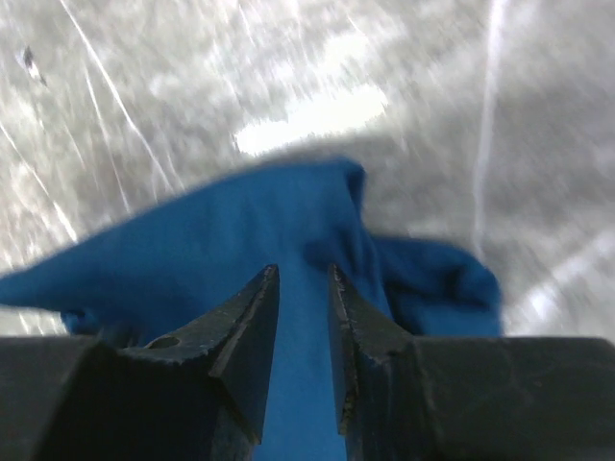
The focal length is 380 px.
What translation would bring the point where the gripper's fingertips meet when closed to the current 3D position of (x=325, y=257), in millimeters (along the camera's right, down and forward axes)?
(10, -5, 26)

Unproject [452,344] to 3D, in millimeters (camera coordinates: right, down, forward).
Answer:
(12, 10, 33)

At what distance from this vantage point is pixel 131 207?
0.228m

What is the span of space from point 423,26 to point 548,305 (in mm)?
129

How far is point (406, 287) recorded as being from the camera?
16.9 centimetres

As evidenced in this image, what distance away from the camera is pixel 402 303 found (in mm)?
166

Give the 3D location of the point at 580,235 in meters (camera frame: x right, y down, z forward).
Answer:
(0.107, 0.003, 0.150)

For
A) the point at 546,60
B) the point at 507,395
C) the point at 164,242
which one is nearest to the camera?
the point at 507,395

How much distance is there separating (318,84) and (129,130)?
113 mm

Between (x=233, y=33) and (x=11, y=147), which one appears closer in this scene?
(x=233, y=33)

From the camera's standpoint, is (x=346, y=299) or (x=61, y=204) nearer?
(x=346, y=299)

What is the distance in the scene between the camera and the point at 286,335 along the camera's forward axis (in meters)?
0.192

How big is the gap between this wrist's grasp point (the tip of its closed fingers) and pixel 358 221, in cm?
3.7

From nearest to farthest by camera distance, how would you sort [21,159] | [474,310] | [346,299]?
[346,299]
[474,310]
[21,159]

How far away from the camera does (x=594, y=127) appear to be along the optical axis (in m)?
0.135

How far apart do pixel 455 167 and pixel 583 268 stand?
2.64 inches

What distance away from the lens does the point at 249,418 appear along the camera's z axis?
91mm

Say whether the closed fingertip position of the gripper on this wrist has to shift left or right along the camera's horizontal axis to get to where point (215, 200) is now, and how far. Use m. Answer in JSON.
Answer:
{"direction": "left", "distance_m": 0.044}

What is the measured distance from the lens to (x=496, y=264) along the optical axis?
0.166 meters

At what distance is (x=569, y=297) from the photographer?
0.161 m

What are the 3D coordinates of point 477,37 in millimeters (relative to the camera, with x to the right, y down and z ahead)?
(59, -70, 137)

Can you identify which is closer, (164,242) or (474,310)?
(474,310)

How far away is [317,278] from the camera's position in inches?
7.07

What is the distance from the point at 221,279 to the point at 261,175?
0.061 meters

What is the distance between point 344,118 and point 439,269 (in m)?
0.078

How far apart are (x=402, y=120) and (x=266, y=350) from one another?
0.105 m

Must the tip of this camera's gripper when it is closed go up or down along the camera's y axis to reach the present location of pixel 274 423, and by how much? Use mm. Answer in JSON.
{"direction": "down", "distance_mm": 96}
